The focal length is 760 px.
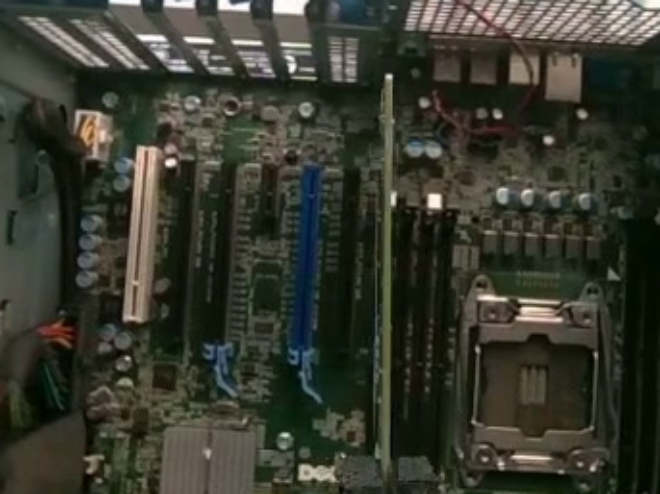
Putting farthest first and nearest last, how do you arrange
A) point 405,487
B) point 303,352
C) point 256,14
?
point 303,352 > point 256,14 > point 405,487

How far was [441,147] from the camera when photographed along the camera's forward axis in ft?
1.246

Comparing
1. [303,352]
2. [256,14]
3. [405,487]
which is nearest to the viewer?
[405,487]

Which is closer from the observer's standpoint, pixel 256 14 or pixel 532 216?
pixel 256 14

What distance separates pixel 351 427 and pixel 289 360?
4.7 cm

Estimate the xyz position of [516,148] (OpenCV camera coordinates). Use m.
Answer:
(0.095, -0.050, 0.380)

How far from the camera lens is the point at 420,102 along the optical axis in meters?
0.369

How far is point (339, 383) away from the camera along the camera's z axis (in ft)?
1.252

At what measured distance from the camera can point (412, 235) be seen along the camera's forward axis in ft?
1.242

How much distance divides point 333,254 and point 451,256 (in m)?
0.058

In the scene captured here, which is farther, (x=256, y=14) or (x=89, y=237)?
(x=89, y=237)

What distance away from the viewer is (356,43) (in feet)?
0.971

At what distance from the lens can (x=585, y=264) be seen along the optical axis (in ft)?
1.243

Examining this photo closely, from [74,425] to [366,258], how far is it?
0.511 ft

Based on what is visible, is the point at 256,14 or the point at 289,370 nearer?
the point at 256,14

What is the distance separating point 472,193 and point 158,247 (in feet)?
0.525

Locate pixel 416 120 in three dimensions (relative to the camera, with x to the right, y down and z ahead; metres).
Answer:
(0.044, -0.065, 0.381)

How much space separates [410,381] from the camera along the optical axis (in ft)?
1.241

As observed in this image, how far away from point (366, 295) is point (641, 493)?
0.543 ft

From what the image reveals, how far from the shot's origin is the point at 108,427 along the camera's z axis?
38.4cm

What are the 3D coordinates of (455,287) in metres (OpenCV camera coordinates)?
(0.062, 0.020, 0.380)

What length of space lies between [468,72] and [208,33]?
0.453 feet

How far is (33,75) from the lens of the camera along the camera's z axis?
1.093 feet
